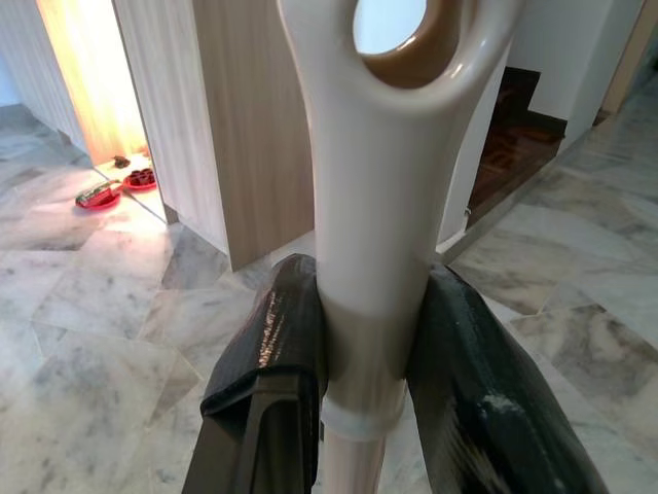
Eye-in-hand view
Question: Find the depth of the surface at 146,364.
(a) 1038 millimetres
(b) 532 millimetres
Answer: (a)

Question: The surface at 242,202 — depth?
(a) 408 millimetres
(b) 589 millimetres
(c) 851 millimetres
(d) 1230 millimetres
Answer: (d)

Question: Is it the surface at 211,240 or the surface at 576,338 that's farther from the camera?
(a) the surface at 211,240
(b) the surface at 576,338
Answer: (a)

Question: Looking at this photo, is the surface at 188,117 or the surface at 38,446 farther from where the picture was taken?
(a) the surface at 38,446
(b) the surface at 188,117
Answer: (b)

